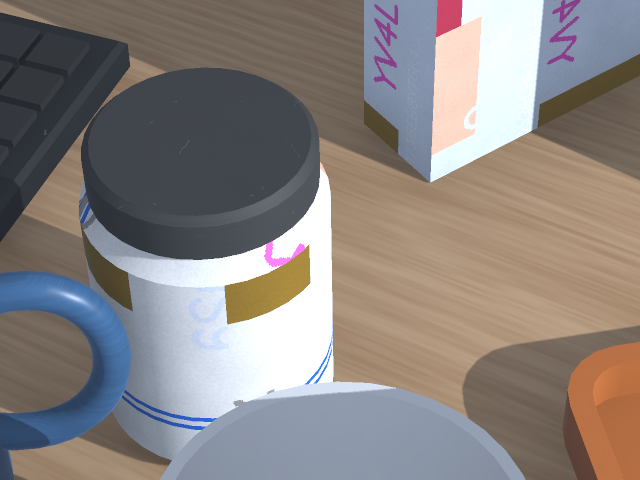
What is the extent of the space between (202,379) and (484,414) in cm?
9.1

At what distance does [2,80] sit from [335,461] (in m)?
0.24

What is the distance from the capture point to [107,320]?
0.44 m

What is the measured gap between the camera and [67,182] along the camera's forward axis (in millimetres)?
570

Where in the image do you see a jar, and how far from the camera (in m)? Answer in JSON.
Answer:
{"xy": [208, 246], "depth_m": 0.423}

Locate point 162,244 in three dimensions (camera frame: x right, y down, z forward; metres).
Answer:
(-0.038, 0.001, 0.423)

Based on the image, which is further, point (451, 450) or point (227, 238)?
point (227, 238)

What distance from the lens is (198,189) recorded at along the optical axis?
1.392 ft

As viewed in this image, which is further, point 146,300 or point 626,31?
point 626,31

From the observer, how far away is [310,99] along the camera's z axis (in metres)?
0.60

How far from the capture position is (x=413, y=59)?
54.1 centimetres

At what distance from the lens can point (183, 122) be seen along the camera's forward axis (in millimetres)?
442

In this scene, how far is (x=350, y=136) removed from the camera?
58.4cm

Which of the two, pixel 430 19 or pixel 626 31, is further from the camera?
pixel 626 31

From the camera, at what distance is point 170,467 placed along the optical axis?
14.41 inches

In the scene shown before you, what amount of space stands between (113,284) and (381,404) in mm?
92

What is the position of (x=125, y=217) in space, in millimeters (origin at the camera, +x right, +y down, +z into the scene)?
(-47, -5, 423)

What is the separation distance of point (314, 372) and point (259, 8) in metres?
0.20
